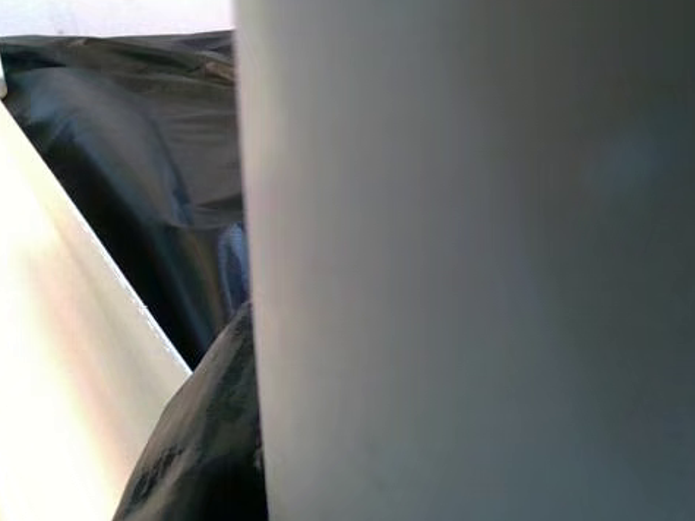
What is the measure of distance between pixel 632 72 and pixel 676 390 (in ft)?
0.101

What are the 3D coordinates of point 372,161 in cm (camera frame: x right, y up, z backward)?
(0.2, 0.9, -5.5)

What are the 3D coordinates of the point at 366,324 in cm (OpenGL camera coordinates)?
(0.2, -0.7, -6.2)

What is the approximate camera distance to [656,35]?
45 millimetres

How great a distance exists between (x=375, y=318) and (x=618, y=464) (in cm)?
2.9

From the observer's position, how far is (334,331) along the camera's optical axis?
0.064 metres

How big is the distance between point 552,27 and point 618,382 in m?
0.034

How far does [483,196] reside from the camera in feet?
0.175

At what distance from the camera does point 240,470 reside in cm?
6.7

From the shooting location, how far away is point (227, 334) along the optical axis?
7.8 cm

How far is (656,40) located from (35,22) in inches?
25.53

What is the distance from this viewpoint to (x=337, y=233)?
0.061 m

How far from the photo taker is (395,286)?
0.059m

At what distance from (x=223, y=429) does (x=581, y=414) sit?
0.038 m

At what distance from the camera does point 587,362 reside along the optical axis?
5.6 centimetres

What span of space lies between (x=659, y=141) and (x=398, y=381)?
0.034 metres

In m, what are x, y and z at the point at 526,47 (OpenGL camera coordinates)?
(0.015, 0.018, -0.048)

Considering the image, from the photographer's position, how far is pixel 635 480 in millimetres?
61
